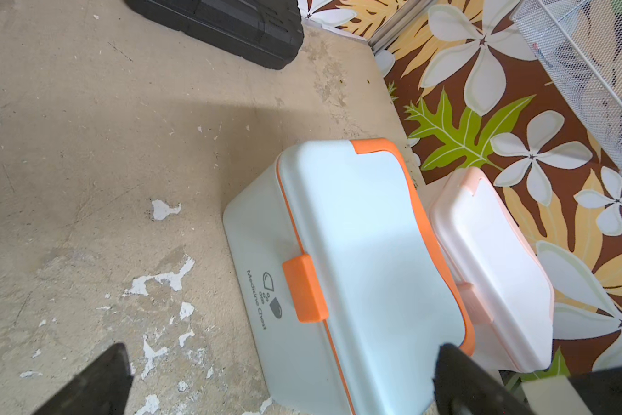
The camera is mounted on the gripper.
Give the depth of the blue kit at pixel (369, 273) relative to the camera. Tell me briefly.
About 23.9 centimetres.

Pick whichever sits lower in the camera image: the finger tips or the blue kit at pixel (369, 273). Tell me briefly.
The finger tips are lower in the camera image.

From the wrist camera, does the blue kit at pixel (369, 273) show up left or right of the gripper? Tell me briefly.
I'm going with right.

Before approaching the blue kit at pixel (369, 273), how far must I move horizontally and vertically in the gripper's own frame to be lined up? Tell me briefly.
Shift 6.7 centimetres right and 7.5 centimetres down.

